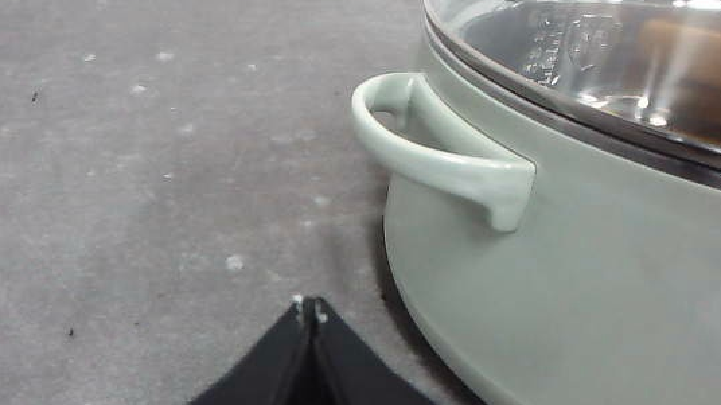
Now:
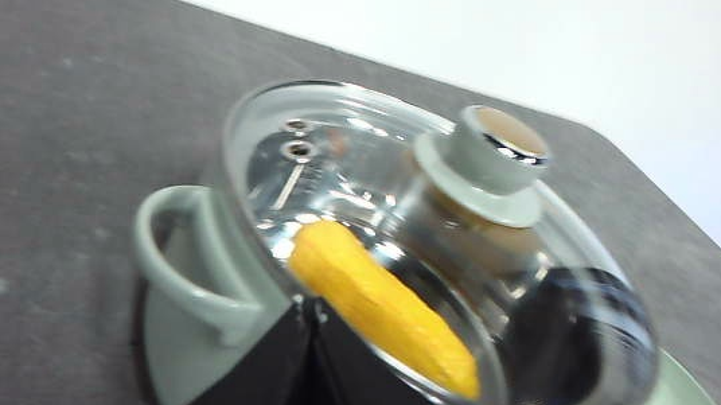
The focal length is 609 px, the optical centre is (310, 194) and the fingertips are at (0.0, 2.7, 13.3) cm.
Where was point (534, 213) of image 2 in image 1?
out of view
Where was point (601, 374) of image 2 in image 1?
out of view
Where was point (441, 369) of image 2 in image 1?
out of view
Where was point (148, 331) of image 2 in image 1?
[396, 270]
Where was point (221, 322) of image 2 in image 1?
[483, 193]
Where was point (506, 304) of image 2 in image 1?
out of view
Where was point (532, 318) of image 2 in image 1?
out of view
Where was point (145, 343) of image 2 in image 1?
[398, 286]
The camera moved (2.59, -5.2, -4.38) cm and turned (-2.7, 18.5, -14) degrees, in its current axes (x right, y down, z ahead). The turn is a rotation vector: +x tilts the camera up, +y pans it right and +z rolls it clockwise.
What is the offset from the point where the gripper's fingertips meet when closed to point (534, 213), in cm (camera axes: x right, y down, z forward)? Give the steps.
Same point in image 1: out of view, so can't triangulate
Depth ≈ 27.6 cm
Right of the camera = (x - centre x) * depth / focal length = (534 - 310) * 27.6 / 609 = 10.2 cm
Down from the camera = (y - centre y) * depth / focal length = (213 - 194) * 27.6 / 609 = 0.9 cm
Offset = (right, down, depth) - fingertips = (10.2, 0.9, 27.6) - (0.0, 2.7, 13.3) = (10.2, -1.8, 14.3) cm
Is that point where the fingertips would close? no
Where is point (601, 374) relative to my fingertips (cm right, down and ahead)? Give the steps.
Same point in image 1: out of view, so can't triangulate
Depth ≈ 28.4 cm
Right of the camera = (x - centre x) * depth / focal length = (601 - 310) * 28.4 / 609 = 13.6 cm
Down from the camera = (y - centre y) * depth / focal length = (374 - 194) * 28.4 / 609 = 8.4 cm
Offset = (right, down, depth) - fingertips = (13.6, 8.4, 28.4) - (0.0, 2.7, 13.3) = (13.6, 5.7, 15.1) cm
Is that point where the fingertips would close? no
